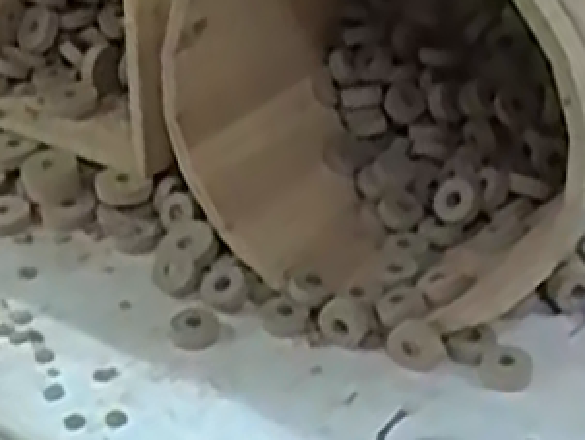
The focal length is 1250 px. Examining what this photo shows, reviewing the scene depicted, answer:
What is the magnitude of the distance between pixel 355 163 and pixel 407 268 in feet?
0.32

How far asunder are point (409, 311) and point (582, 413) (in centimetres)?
9.7

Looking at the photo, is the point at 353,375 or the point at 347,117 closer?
the point at 353,375

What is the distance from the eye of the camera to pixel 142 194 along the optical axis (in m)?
0.74

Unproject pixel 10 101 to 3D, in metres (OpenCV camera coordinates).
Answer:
(-0.187, -0.078, 0.823)

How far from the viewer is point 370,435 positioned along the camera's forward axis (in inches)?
23.15

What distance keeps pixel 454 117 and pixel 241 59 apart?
13.3 cm

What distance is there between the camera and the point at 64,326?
0.67m

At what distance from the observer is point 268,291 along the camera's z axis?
669 mm

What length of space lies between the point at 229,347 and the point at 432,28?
23.9 centimetres

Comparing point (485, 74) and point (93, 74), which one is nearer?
point (485, 74)

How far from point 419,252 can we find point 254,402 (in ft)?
0.43

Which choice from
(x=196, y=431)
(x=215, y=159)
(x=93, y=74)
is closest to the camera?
(x=196, y=431)

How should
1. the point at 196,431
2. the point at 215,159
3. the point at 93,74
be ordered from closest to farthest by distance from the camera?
1. the point at 196,431
2. the point at 215,159
3. the point at 93,74

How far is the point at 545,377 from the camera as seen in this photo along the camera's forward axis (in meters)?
0.62

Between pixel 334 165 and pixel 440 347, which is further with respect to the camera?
pixel 334 165

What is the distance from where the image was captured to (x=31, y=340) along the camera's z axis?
2.183 ft

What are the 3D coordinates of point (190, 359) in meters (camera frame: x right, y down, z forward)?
(-0.052, 0.071, 0.642)

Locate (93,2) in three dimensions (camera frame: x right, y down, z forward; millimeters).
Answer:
(-136, -149, 848)

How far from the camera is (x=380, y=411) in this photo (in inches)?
23.66

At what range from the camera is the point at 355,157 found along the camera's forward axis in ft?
2.42

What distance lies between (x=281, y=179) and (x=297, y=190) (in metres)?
0.01

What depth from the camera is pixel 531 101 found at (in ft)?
2.33
